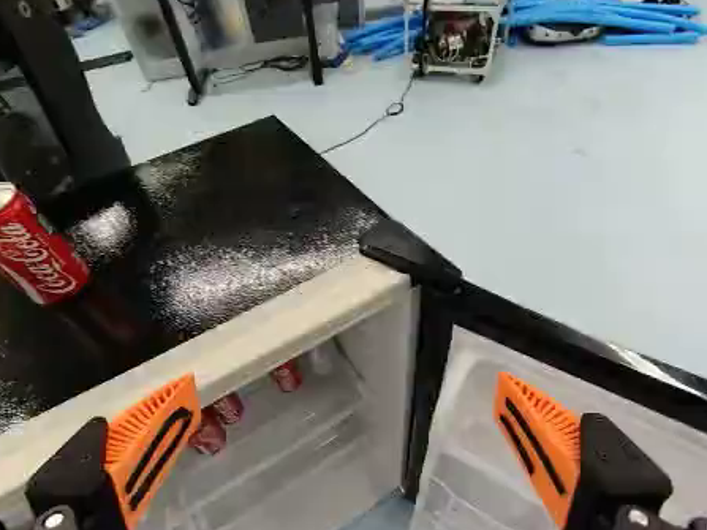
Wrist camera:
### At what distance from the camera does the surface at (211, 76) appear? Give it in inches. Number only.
118.0

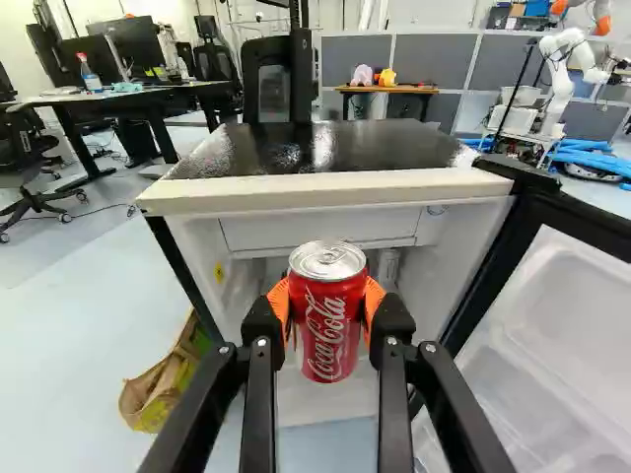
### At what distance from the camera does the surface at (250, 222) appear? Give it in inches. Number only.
14.2

